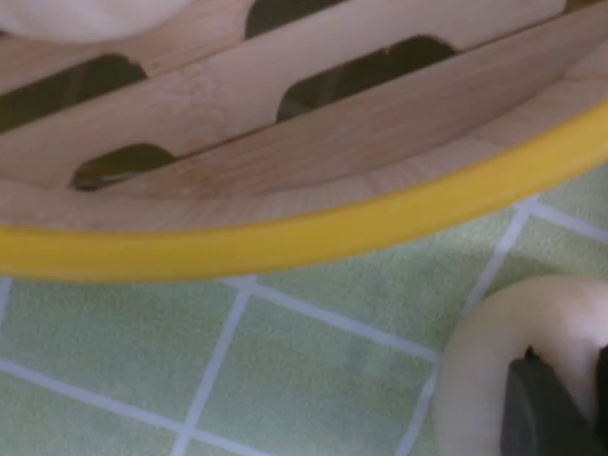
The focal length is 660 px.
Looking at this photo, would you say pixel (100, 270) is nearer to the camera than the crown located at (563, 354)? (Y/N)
Y
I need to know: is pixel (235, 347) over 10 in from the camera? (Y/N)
N
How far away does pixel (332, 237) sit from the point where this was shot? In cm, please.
7.9 cm or so.
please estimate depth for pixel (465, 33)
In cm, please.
The depth is 10.8 cm.
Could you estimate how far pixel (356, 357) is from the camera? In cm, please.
Somewhere near 15.0 cm.
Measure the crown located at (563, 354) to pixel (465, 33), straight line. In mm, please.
The distance is about 58 mm.
